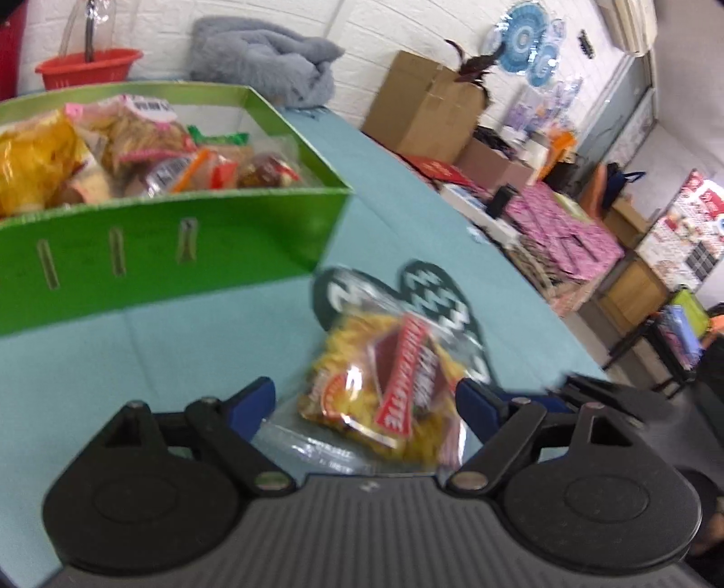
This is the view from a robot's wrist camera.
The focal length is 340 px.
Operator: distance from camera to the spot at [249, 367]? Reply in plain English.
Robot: The spot at [249, 367] sits about 6.3 in away.
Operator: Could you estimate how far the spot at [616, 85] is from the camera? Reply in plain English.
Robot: It's 52.7 in away.
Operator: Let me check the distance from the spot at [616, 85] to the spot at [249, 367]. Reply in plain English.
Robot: Estimated: 94.2 in.
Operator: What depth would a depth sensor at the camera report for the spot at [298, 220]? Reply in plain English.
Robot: 6.8 in, roughly.
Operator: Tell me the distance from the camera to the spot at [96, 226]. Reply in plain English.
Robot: Its depth is about 3.9 in.
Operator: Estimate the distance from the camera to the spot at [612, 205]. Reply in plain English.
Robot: 79.9 in.
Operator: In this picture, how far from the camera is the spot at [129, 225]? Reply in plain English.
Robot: I'd say 4.4 in.
